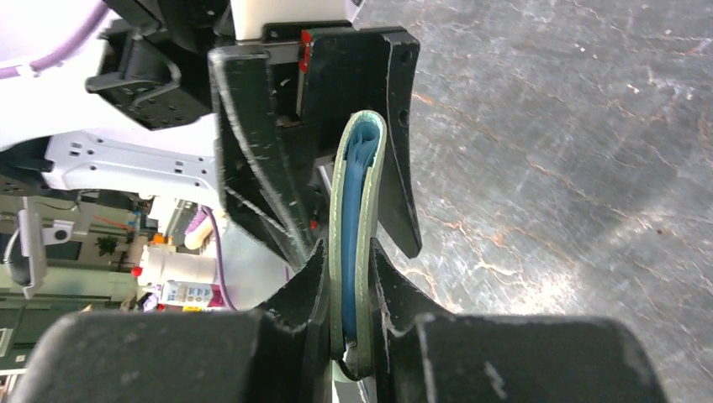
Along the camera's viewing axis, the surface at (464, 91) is 39 cm out.
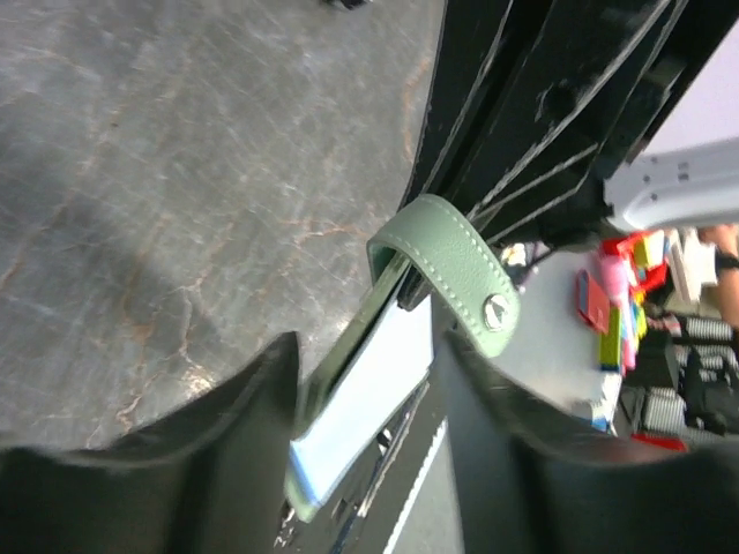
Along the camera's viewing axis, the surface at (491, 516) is 8 cm out.
